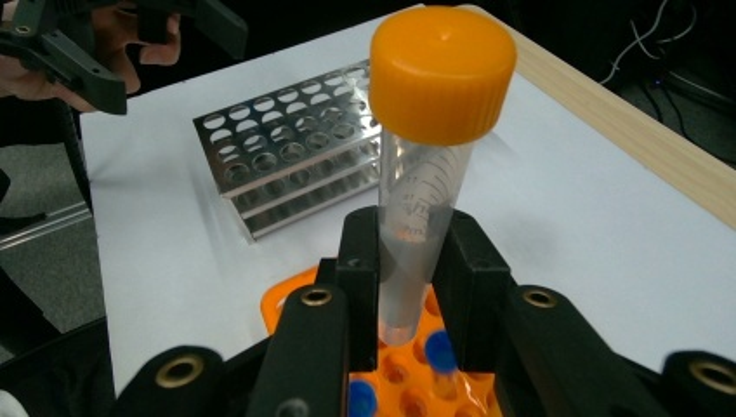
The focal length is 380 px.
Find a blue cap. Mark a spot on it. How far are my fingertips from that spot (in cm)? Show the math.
Where the fingertips would meet: at (397, 230), depth ≈ 11.2 cm
Blue cap: at (438, 346), depth ≈ 15.5 cm
Ahead = object depth - fingertip depth = 15.5 - 11.2 = 4.3 cm
Right of the fingertips ≈ 2.0 cm
Down from the fingertips ≈ 5.0 cm
Total distance = √(ahead² + right² + down²) = √(4.3² + 2.0² + 5.0²) = 6.9 cm
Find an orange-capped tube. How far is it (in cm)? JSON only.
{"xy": [443, 51], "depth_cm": 4.7}
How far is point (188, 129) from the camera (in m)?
0.437
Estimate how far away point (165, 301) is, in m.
0.314
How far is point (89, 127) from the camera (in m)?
0.447
